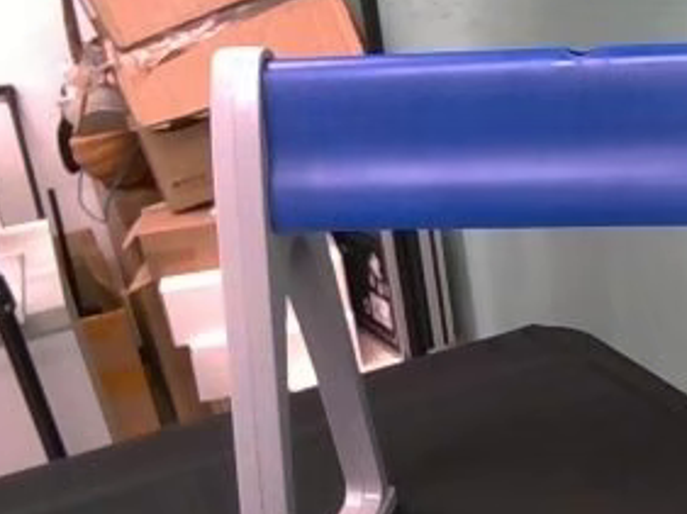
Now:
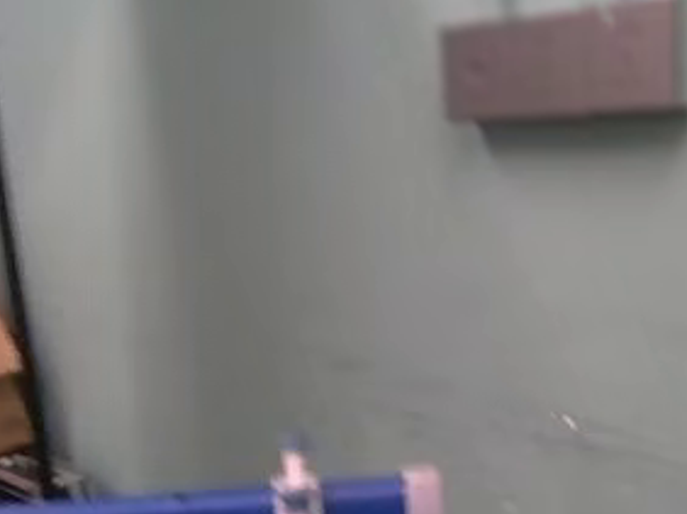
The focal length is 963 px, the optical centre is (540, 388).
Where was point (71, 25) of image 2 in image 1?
out of view
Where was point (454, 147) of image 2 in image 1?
out of view
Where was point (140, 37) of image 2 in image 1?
out of view
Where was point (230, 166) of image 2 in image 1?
out of view
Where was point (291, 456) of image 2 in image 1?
out of view
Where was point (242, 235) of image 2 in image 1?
out of view
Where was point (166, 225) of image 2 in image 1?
out of view
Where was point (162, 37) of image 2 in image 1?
out of view
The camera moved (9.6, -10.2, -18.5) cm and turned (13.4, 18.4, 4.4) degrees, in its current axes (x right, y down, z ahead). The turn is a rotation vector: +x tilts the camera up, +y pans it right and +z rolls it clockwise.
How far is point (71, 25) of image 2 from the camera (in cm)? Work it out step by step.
In image 1: out of view, so can't triangulate
Depth by eye ≈ 145.9 cm
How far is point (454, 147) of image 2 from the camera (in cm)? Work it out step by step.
In image 1: out of view, so can't triangulate
Depth by eye ≈ 96.5 cm
